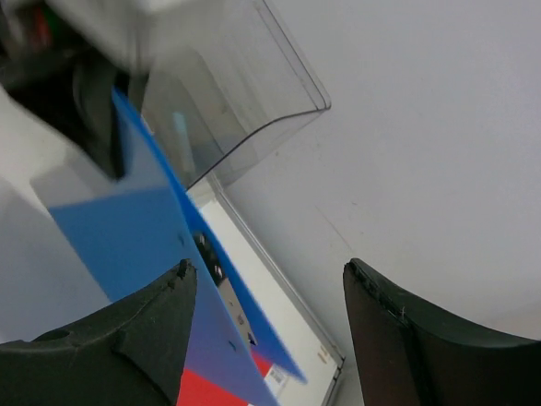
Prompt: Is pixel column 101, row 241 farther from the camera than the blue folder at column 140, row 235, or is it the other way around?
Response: Probably pixel column 101, row 241.

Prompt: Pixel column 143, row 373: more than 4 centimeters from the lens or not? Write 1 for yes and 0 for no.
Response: 1

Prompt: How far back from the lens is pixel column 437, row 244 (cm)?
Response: About 65.2 centimeters.

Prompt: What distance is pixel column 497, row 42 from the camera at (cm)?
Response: That's 51.0 centimeters.

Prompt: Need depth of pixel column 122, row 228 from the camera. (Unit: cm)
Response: The depth is 28.8 centimeters.

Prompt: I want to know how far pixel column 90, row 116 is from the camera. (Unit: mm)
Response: Depth: 188 millimeters.

